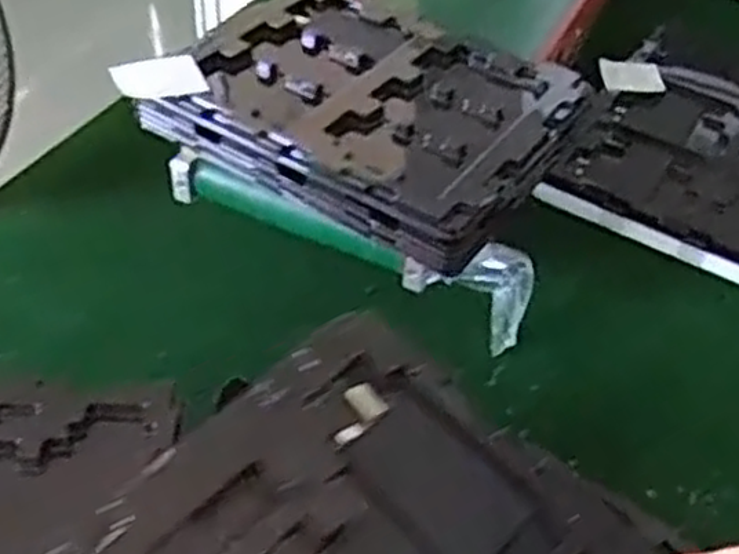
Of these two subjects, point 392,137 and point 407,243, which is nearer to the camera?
point 407,243

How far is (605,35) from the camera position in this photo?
4.893 ft

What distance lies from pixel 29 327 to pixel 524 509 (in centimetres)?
53.7

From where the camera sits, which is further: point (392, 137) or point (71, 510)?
point (392, 137)

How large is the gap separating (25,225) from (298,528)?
1.978 feet

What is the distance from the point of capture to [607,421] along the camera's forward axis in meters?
0.84

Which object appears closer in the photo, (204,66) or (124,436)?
(124,436)

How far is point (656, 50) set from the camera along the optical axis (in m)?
1.13

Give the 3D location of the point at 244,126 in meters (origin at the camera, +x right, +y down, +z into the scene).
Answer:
(-0.089, -0.107, 0.693)

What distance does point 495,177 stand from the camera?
672 millimetres

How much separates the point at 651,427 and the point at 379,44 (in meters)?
0.40

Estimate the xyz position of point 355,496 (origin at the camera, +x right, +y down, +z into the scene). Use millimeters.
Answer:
(-5, 70, 312)

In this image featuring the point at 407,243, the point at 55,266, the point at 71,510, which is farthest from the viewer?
the point at 55,266

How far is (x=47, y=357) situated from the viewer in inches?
29.24

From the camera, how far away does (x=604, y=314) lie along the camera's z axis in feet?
2.80

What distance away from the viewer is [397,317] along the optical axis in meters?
0.80

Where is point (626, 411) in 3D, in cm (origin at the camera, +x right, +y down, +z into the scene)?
(22.2, 11.6, 83.3)

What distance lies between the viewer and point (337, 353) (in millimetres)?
339

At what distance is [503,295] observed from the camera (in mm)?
790

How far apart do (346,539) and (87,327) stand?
0.52 meters

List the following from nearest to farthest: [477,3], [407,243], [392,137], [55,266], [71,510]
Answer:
[71,510] < [407,243] < [392,137] < [55,266] < [477,3]

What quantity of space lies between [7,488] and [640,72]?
78.6 centimetres

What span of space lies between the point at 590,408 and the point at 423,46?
34.3 cm
